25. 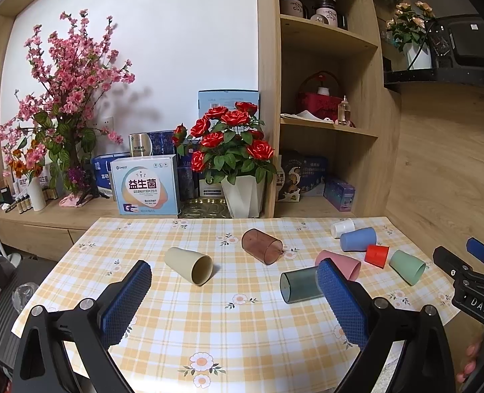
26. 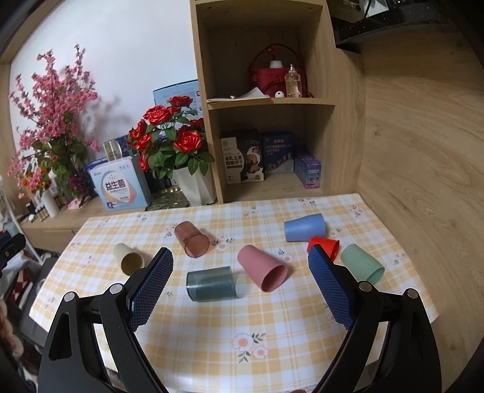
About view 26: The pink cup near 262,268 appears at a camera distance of 347 millimetres.
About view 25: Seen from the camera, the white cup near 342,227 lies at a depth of 605 millimetres.
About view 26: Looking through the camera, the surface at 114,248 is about 451 millimetres away.
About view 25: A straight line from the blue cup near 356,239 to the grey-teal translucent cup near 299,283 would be 282 millimetres long.
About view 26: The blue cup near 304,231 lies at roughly 452 millimetres from the camera.
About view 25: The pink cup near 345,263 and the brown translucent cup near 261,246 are 207 millimetres apart.
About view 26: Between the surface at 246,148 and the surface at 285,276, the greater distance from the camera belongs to the surface at 246,148.
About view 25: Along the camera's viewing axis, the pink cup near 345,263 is 412 millimetres out.
